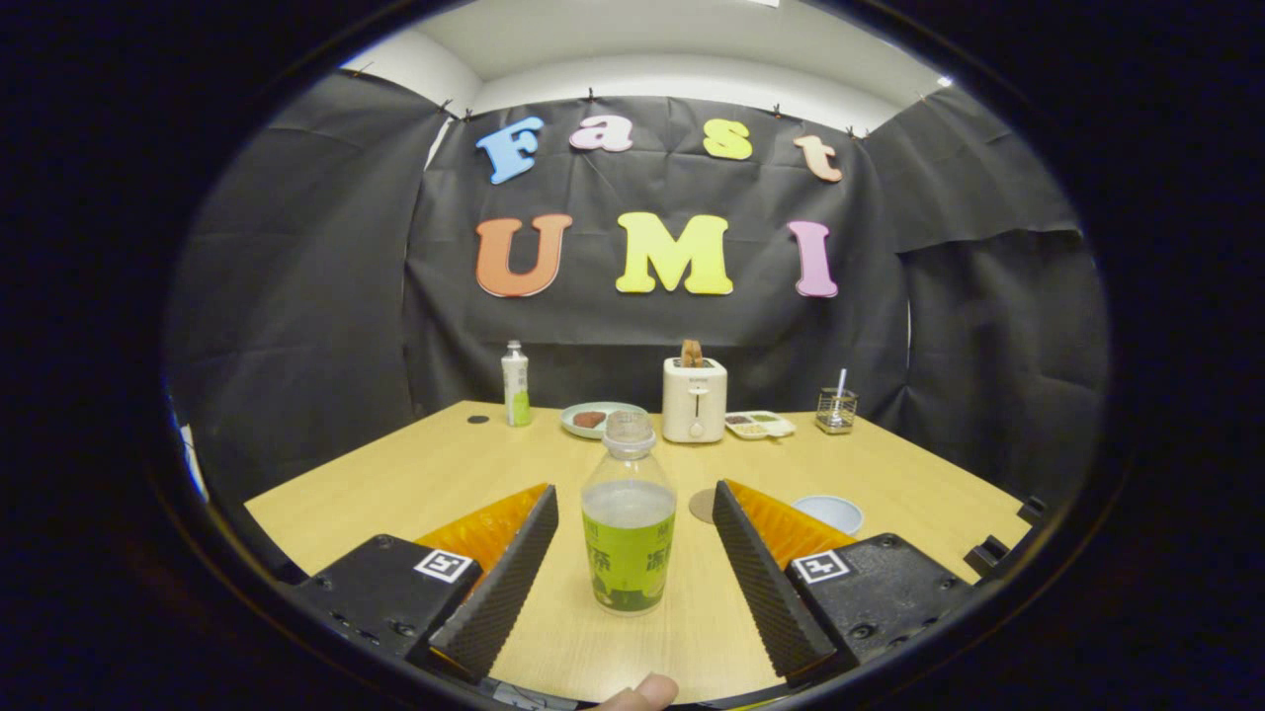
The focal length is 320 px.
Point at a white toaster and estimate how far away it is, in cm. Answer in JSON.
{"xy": [696, 386], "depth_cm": 59.5}
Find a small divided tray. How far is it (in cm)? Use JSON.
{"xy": [757, 423], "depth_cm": 68.9}
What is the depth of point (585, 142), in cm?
84.8
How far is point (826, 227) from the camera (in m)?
0.883
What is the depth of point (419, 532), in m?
0.233
